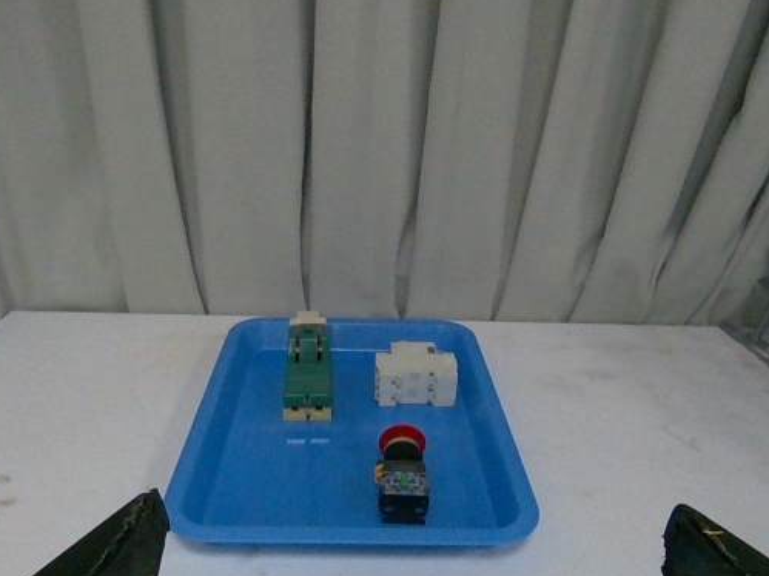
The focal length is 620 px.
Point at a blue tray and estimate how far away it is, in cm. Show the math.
Position in the image: (261, 479)
Edges: (190, 432), (509, 432)
Span in pixels = 509 - 190 = 319 px
True span ≈ 25.9 cm
Distance from the camera = focal length × true span / span in pixels = 620 × 25.9 / 319 = 50.3 cm
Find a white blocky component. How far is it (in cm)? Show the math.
Position in the image: (415, 375)
Edges: (375, 374), (456, 374)
Span in pixels = 456 - 375 = 81 px
True span ≈ 7.6 cm
Distance from the camera = focal length × true span / span in pixels = 620 × 7.6 / 81 = 58.2 cm
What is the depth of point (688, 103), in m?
0.591
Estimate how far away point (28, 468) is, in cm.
50.2
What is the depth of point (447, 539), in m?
0.406
